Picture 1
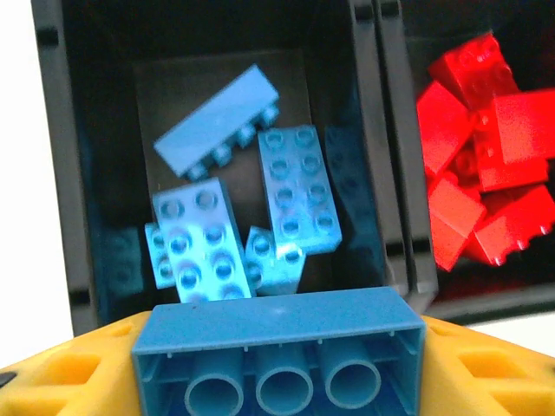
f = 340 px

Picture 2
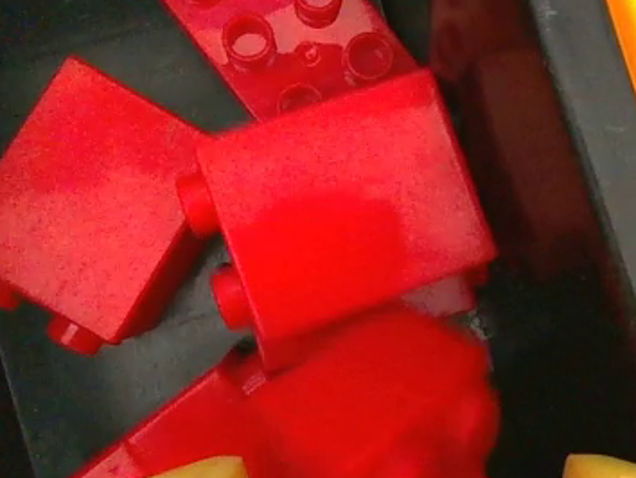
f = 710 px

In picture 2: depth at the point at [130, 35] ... 153 millimeters
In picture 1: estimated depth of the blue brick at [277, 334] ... 74 millimeters
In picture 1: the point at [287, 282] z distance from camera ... 174 millimeters
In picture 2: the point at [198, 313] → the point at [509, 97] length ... 85 millimeters
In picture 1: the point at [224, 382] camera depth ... 81 millimeters
